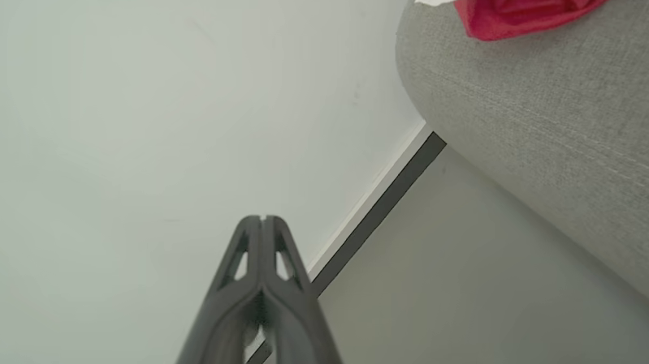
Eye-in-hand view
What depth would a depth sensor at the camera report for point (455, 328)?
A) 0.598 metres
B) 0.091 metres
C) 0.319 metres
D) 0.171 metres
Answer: A) 0.598 metres
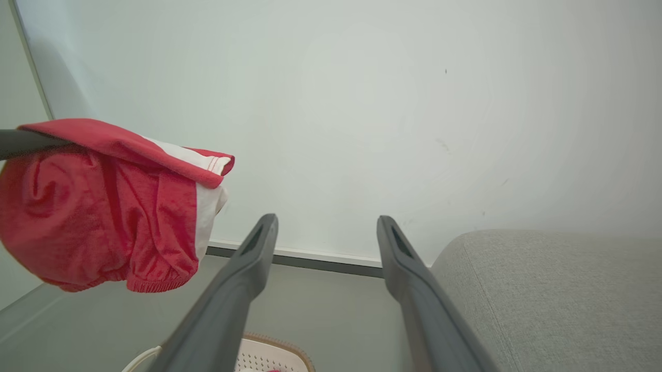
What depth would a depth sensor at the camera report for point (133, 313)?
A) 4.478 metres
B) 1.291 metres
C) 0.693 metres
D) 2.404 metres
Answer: C) 0.693 metres
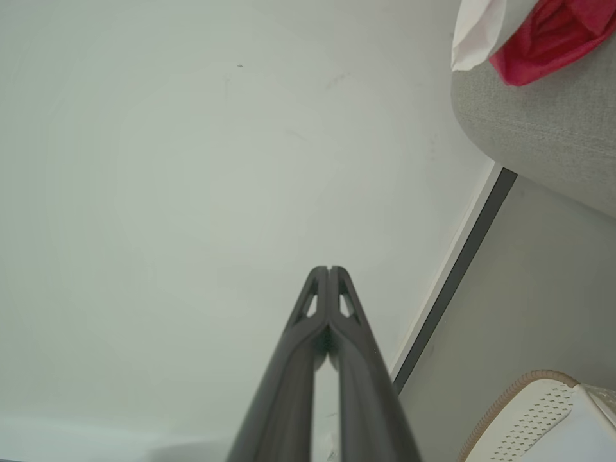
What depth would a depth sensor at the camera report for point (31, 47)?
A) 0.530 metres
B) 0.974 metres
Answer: A) 0.530 metres
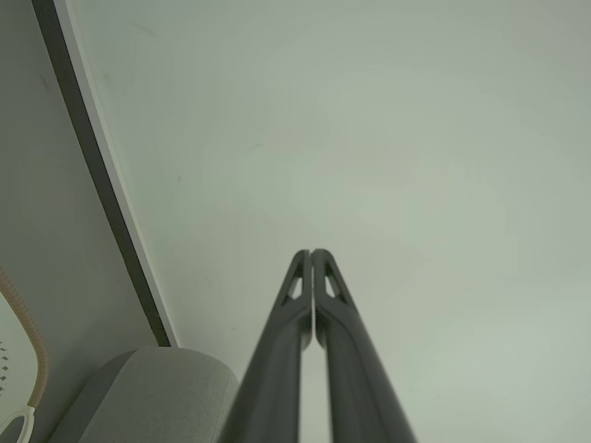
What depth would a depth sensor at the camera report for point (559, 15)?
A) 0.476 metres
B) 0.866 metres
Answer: A) 0.476 metres
